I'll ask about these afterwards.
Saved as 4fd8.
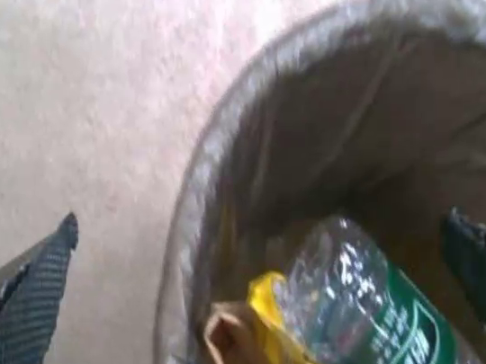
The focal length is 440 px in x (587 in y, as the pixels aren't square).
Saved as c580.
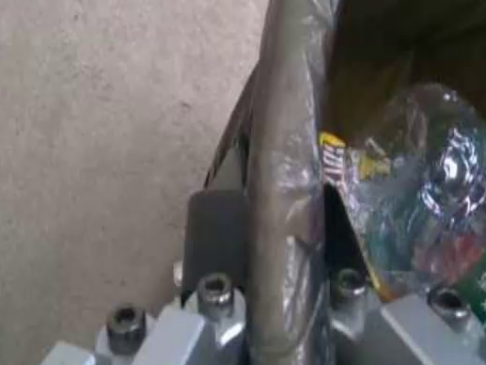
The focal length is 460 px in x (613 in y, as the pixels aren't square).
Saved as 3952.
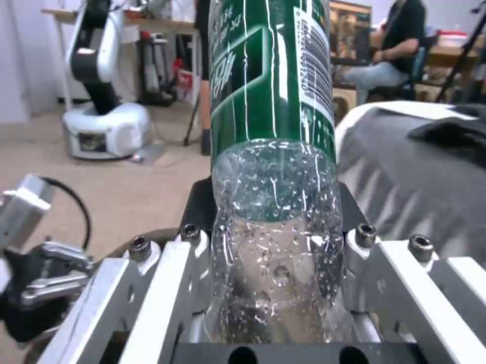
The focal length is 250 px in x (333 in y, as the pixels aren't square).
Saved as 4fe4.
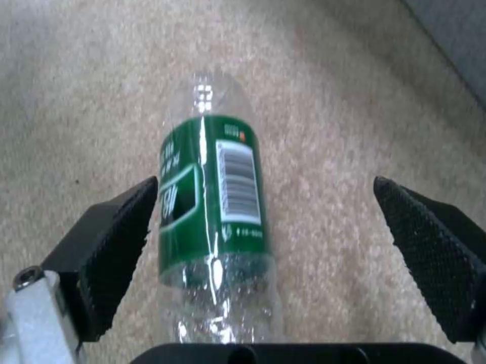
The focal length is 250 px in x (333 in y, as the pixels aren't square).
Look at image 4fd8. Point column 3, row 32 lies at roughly 47.2 cm from the camera.
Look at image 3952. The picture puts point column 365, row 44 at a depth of 189.0 cm.
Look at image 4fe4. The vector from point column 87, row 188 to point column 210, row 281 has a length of 13.9 cm.
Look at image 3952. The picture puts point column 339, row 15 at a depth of 181.2 cm.
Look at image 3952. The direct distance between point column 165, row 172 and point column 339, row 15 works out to 150.8 cm.
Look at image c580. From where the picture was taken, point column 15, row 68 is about 39.3 cm away.
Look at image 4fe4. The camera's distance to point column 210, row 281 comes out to 10.4 cm.
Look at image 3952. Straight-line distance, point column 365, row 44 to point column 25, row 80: 286.7 cm.
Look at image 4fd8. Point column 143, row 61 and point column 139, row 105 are 4.4 cm apart.
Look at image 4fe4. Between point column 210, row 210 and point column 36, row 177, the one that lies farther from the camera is point column 36, row 177.
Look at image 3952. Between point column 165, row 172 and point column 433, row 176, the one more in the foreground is point column 433, row 176.
